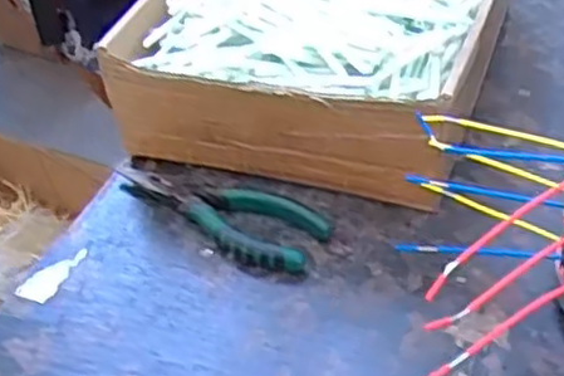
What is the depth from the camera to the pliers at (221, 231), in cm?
54.2
